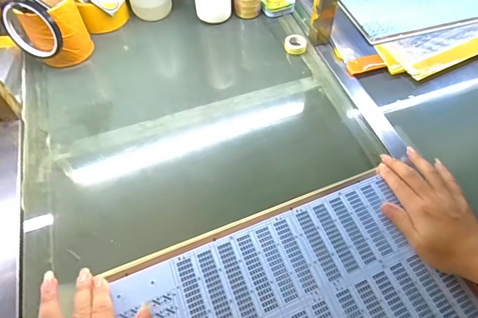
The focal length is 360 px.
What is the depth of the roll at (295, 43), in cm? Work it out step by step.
Edge pixels: (283, 44), (307, 44)
Physical size: about 4.2 cm
Size in pixels = 307 - 283 = 24 px
Depth = focal length * physical size / size in pixels = 360 * 4.2 / 24 = 63.0 cm
